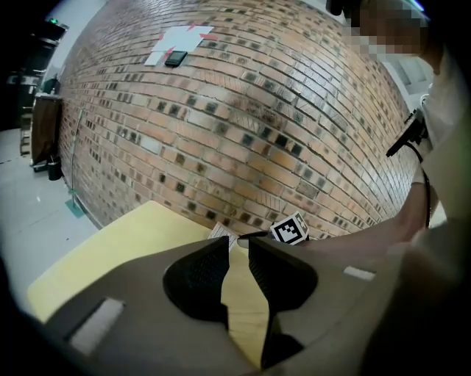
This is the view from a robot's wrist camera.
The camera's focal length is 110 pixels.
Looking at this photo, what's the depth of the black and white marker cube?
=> 23.2 centimetres
